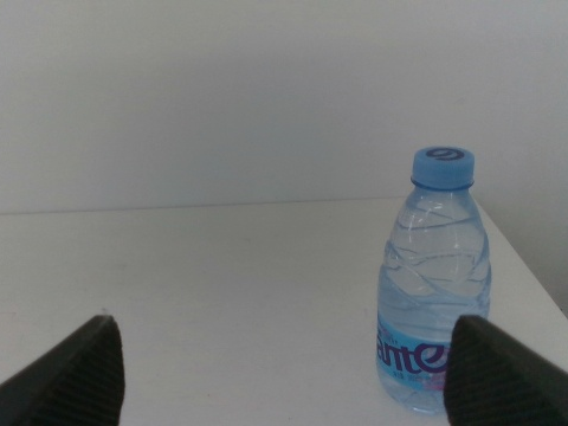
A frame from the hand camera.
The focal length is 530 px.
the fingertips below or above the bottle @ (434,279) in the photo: below
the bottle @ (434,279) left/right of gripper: right
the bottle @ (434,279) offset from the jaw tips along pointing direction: 16.1 cm
